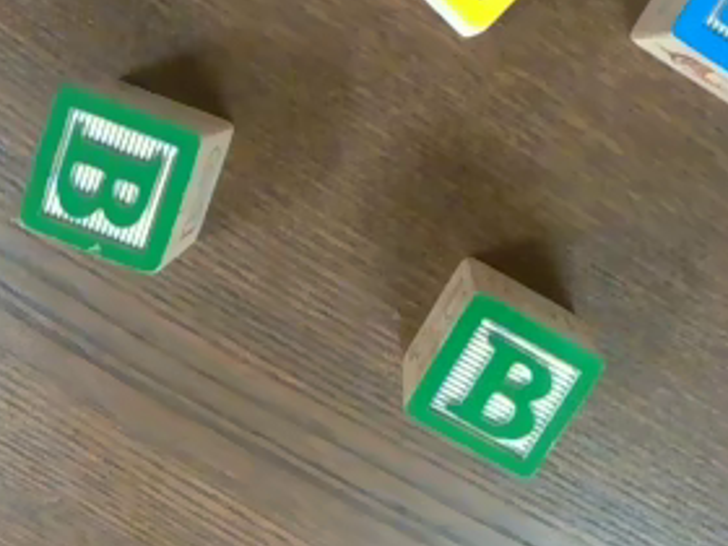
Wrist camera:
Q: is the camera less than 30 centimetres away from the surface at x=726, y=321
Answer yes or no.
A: yes
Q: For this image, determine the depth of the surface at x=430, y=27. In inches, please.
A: 7.2 inches
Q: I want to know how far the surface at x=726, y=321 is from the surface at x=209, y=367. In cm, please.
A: 12.2 centimetres
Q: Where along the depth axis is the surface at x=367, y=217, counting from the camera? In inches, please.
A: 7.6 inches
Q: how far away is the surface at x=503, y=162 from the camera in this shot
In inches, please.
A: 7.5 inches
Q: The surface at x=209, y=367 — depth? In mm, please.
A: 205 millimetres
